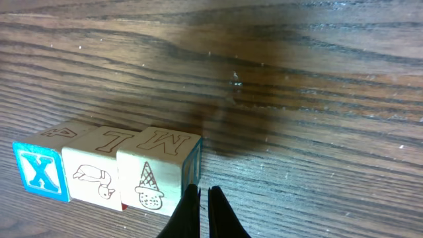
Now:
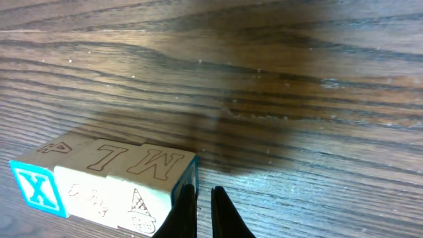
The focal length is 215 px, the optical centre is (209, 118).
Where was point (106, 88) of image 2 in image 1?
[114, 75]
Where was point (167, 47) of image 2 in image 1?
[179, 39]
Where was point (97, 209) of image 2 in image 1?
[103, 191]
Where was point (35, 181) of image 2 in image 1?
[39, 163]
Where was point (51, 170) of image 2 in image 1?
[59, 152]
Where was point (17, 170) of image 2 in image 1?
[20, 152]
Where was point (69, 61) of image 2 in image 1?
[79, 47]
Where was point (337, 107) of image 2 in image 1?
[329, 99]
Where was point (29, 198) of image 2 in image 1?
[29, 182]
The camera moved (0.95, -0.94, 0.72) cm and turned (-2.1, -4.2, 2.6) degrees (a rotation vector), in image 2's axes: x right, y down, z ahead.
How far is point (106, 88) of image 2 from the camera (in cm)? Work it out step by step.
Match in image 1: (114, 75)
Lens distortion: small
Corrected for the turn = (114, 75) rotated by (2.1, 4.2, -2.6) degrees = (130, 72)
Parallax in x = 130 − 106 = 24 px
Pixels from centre = 130 − 209 = -79 px
Depth = (focal length × move right − pixels from centre × move ahead) / parallax = (215 × 0.95 − (-79) × 0.72) / 24 = (204.25 − (-56.88)) / 24 = 261.13 / 24 = 10.9 cm
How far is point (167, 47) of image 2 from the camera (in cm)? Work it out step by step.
Match in image 1: (179, 39)
Lens distortion: small
Corrected for the turn = (179, 39) rotated by (2.1, 4.2, -2.6) degrees = (191, 32)
Parallax in x = 191 − 167 = 24 px
Pixels from centre = 191 − 209 = -18 px
Depth = (focal length × move right − pixels from centre × move ahead) / parallax = (215 × 0.95 − (-18) × 0.72) / 24 = (204.25 − (-12.96)) / 24 = 217.21 / 24 = 9.1 cm
